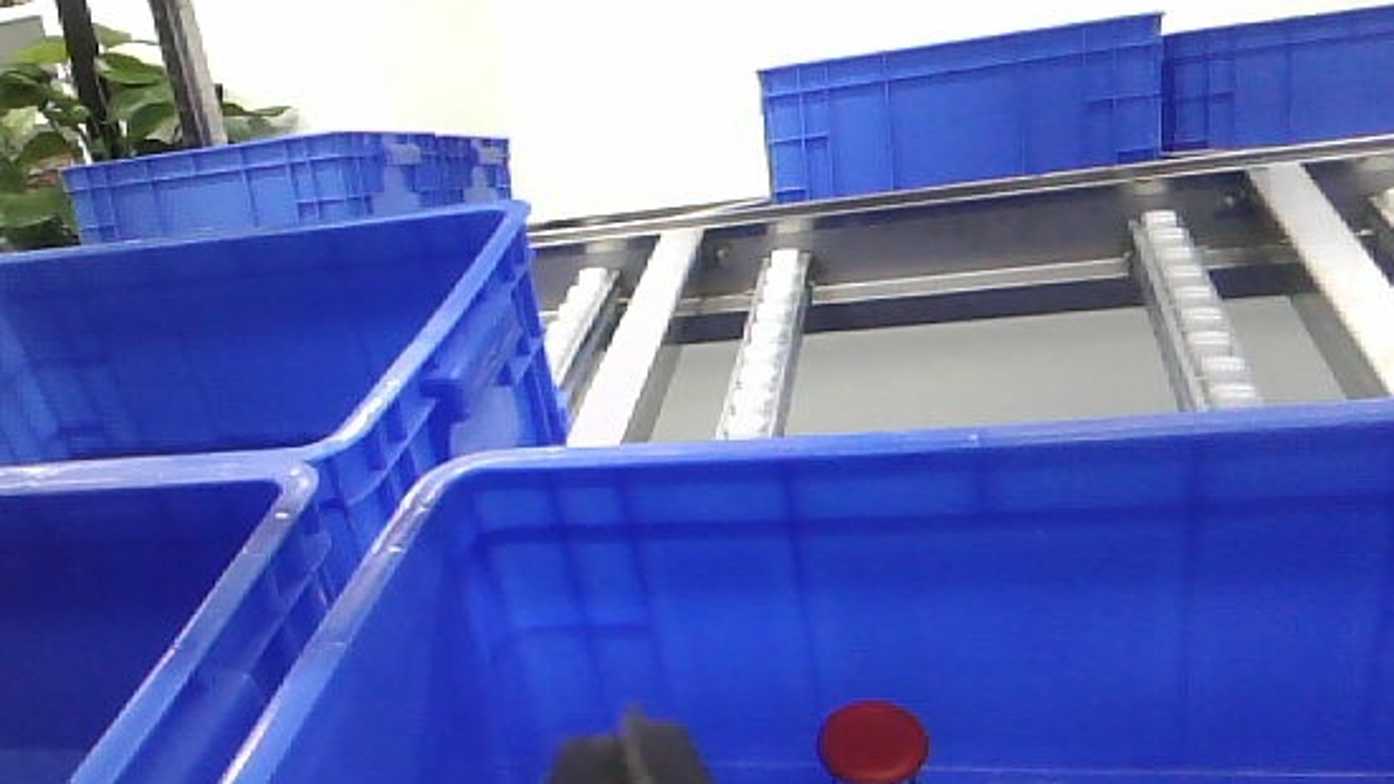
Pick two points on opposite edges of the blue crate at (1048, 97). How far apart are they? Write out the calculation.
True size ≈ 40.0 cm
Edges: (768, 135), (1160, 85)
Size in pixels = √((1160 - 768)² + (135 - 85)²) = 395 px
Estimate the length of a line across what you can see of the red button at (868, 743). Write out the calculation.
True size ≈ 3.7 cm
Edges: (818, 743), (927, 743)
Size in pixels = 927 - 818 = 109 px
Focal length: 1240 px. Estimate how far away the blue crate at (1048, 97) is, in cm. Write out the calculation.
Depth = focal length · true size / size in pixels = 1240 · 40.0 / 395 = 125.6 cm
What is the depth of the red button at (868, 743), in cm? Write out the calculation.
Depth = focal length · true size / size in pixels = 1240 · 3.7 / 109 = 42.1 cm
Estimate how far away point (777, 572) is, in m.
0.480
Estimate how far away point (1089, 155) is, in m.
1.315
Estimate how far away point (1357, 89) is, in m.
1.458
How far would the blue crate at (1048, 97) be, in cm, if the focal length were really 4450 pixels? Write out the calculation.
Depth = focal length · true size / size in pixels = 4450 · 40.0 / 395 = 450.6 cm
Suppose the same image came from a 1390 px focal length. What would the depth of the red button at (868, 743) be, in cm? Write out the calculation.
Depth = focal length · true size / size in pixels = 1390 · 3.7 / 109 = 47.2 cm
